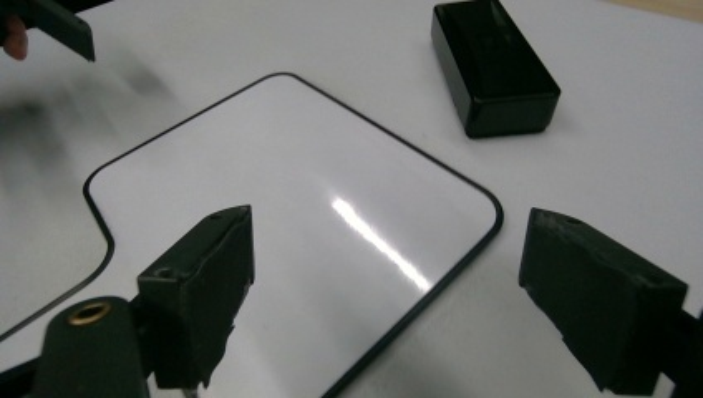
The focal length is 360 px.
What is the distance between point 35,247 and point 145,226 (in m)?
0.07

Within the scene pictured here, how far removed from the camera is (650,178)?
18.5 centimetres

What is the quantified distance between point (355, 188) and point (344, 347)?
8.4 cm

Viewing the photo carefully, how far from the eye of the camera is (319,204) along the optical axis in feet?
0.63

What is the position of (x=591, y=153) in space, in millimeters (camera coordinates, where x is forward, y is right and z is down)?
(199, 134, -25)

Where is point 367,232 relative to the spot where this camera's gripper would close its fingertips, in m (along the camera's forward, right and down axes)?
(0.065, -0.001, 0.010)

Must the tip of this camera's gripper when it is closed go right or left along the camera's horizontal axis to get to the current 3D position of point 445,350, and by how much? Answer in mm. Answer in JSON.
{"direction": "right", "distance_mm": 29}

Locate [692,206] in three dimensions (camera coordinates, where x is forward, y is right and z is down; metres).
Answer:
(0.172, 0.164, 0.004)

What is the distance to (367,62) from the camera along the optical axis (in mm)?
282

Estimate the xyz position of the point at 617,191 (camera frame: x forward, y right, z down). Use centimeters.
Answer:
(18.1, 13.5, -0.4)

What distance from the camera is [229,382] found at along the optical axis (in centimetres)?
14.1

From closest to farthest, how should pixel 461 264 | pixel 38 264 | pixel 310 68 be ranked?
pixel 461 264, pixel 38 264, pixel 310 68

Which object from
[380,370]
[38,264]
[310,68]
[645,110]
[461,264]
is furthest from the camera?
[310,68]

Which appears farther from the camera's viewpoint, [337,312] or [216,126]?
[216,126]

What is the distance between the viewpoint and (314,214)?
0.19 m

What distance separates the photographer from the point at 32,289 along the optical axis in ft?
0.60

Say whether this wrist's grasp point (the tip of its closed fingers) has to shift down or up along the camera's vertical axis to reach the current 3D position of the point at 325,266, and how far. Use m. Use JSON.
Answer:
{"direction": "down", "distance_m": 0.025}

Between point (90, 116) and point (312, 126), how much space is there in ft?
0.60

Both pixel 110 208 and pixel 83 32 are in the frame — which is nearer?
pixel 110 208

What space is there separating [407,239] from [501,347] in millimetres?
60

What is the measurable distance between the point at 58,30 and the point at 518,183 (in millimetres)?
303

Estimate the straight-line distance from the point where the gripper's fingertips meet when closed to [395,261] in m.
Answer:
0.06

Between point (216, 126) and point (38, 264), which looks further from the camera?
point (216, 126)

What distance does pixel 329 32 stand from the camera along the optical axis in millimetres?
321

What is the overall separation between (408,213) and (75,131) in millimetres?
257

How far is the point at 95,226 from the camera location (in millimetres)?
205

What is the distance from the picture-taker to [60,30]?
9.29 inches
